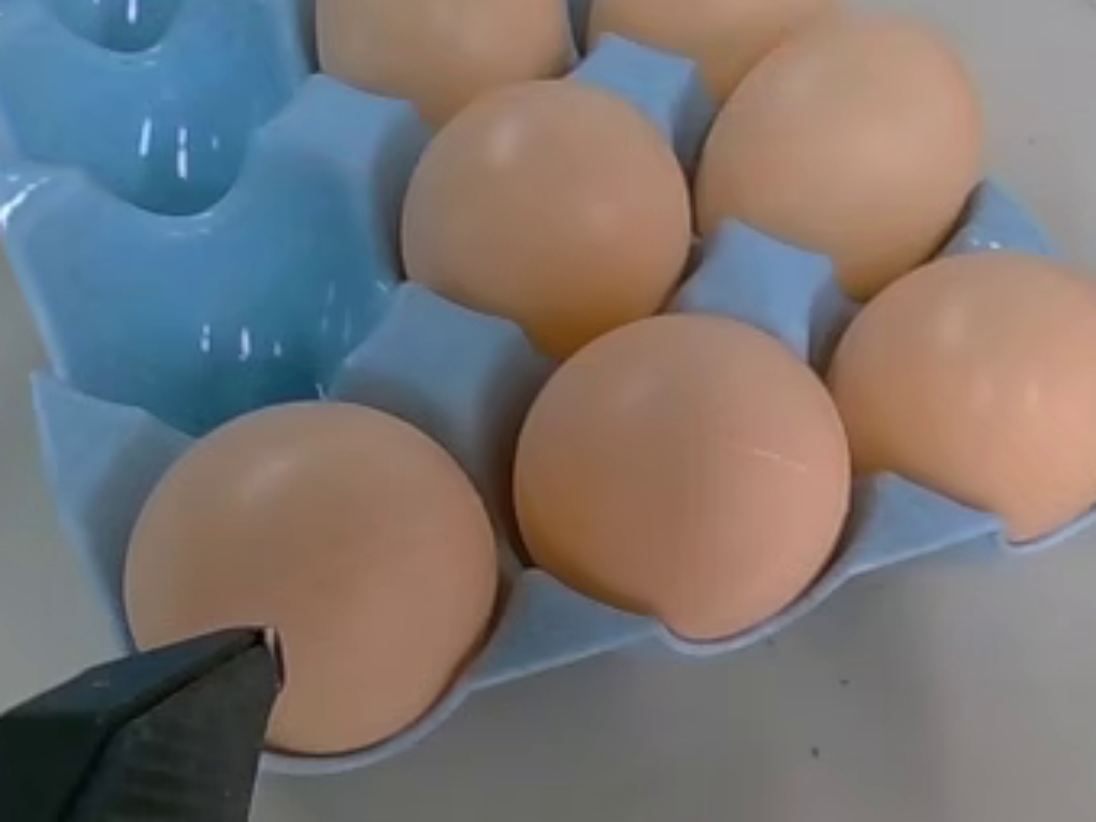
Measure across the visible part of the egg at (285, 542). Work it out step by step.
Real size ≈ 3.7 cm
Edges: (178, 461), (455, 672)
Size in pixels = √((455 - 178)² + (672 - 461)²) = 348 px
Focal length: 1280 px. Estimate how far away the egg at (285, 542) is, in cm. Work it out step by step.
Depth = focal length × real size / size in pixels = 1280 × 3.7 / 348 = 13.6 cm
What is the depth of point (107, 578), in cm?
14.5
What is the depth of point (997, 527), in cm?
16.3
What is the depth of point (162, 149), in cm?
20.8
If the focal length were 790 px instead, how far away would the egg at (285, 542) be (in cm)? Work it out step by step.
Depth = focal length × real size / size in pixels = 790 × 3.7 / 348 = 8.4 cm
